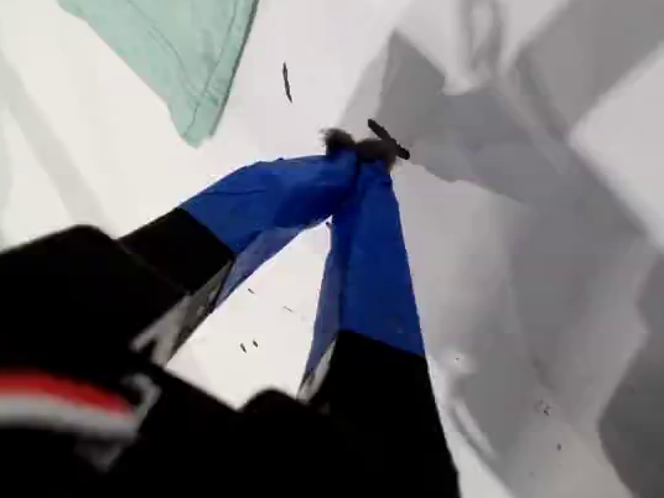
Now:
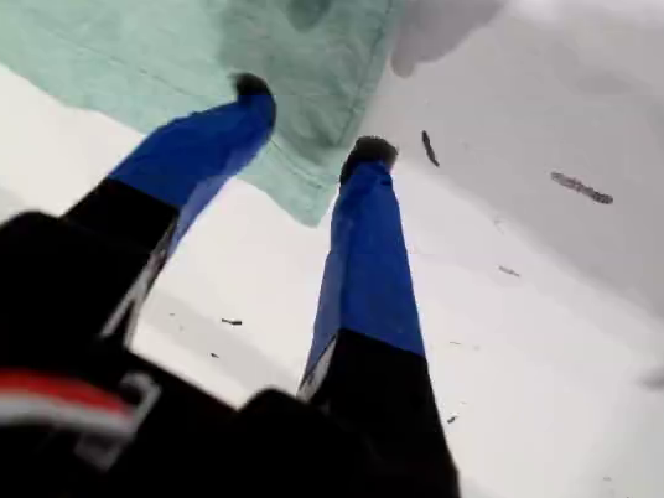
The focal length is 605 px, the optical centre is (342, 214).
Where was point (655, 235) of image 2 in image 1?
[418, 204]
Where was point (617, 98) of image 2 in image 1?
[392, 34]
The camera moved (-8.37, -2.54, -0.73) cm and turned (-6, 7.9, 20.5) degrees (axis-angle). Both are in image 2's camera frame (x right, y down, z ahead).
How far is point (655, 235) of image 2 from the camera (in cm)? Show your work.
Match in image 1: (418, 204)
Lens distortion: small
Corrected for the turn = (418, 204) rotated by (6, -7.9, -20.5) degrees = (317, 130)
Disparity in x = 317 − 655 = -338 px
Pixels from centre = 317 − 342 = -25 px
Depth = (focal length × move right − pixels from centre × move ahead) ÷ disparity = (605 × (-8.37) − (-25) × (-0.73)) ÷ (-338) = (-5063.85 − 18.25) ÷ (-338) = -5082.1 ÷ (-338) = 15.0 cm
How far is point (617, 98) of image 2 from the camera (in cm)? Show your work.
Match in image 1: (392, 34)
Lens distortion: small
Corrected for the turn = (392, 34) rotated by (6, -7.9, -20.5) degrees = (230, -29)
Disparity in x = 230 − 617 = -387 px
Pixels from centre = 230 − 342 = -112 px
Depth = (focal length × move right − pixels from centre × move ahead) ÷ disparity = (605 × (-8.37) − (-112) × (-0.73)) ÷ (-387) = (-5063.85 − 81.76) ÷ (-387) = -5145.61 ÷ (-387) = 13.3 cm
